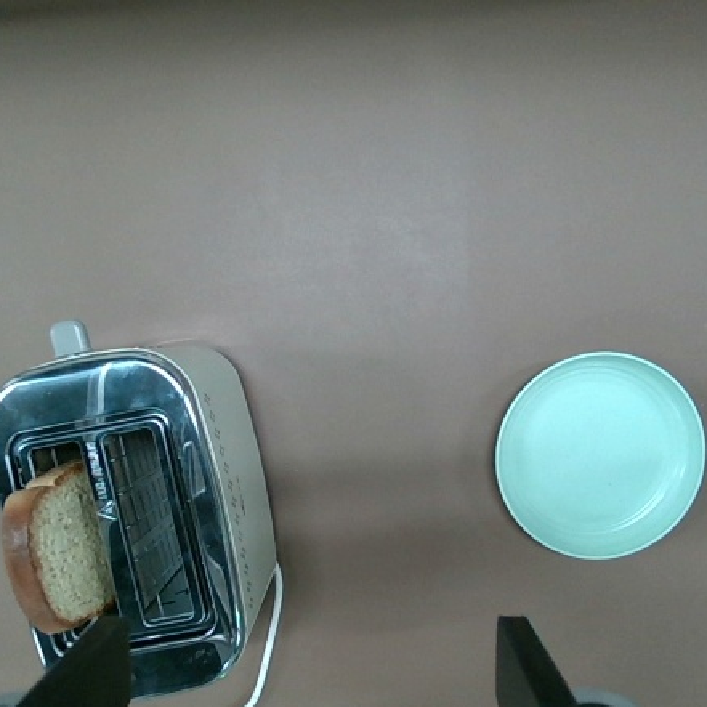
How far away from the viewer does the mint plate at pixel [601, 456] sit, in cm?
60.1 centimeters.
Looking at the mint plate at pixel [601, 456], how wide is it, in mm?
201 millimeters.
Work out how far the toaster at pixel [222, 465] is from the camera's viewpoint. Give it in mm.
451 millimeters.
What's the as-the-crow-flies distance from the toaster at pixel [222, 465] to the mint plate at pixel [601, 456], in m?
0.368 meters.
